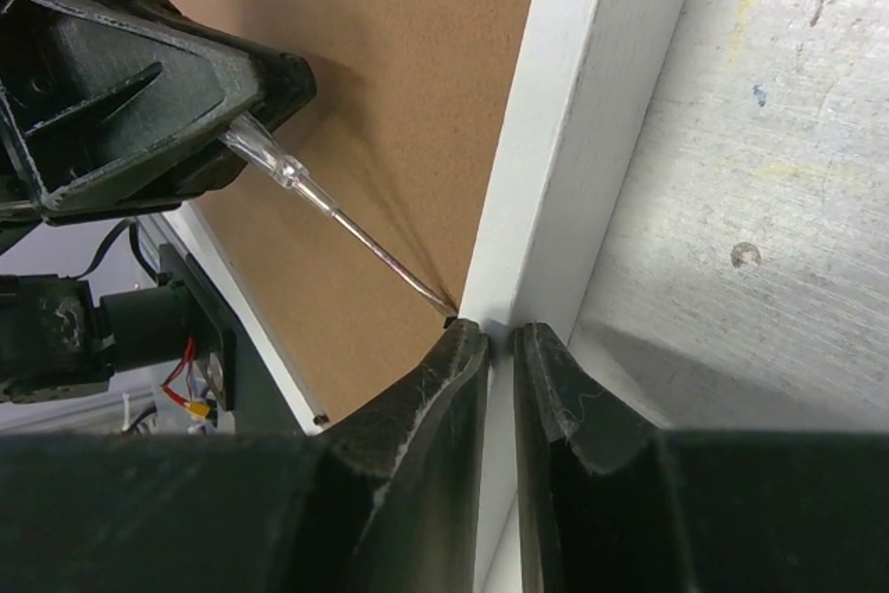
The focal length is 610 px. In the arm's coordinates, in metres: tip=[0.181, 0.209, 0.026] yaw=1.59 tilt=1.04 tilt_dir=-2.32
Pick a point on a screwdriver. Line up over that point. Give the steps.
Screwdriver: at (248, 137)
Spot straight below the gripper: (499, 332)
Error right in the picture ≈ -0.087 m
Error up in the picture ≈ 0.046 m
Picture right, in the arm's axes = (cos(yaw), sin(yaw)) = (cos(1.59), sin(1.59)) = (-0.019, 1.000)
Picture up, in the arm's axes = (-sin(yaw), cos(yaw)) = (-1.000, -0.019)
Move = error right * picture right + error up * picture up = -0.087 * (-0.019, 1.000) + 0.046 * (-1.000, -0.019) = (-0.044, -0.088) m
Goal = tip + move = (0.181, 0.209) + (-0.044, -0.088) = (0.137, 0.121) m
Length of the move = sqrt((-0.044)^2 + (-0.088)^2) = 0.098 m
Lined up already (within 0.02 m)? 0.098 >= 0.02, so no
